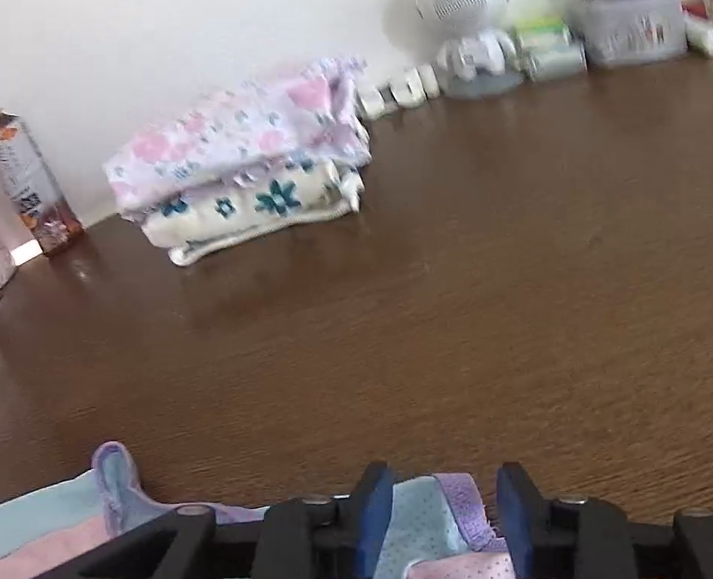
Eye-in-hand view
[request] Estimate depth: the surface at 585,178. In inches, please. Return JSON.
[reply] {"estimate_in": 12.6}
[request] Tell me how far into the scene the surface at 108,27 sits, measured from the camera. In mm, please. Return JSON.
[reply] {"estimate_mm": 548}
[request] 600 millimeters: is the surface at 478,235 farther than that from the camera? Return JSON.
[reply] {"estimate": false}
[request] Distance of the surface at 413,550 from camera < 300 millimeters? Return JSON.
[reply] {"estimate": true}
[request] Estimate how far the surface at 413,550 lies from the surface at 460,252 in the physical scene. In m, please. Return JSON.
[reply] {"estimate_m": 0.181}
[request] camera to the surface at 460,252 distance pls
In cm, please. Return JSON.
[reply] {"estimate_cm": 30.3}
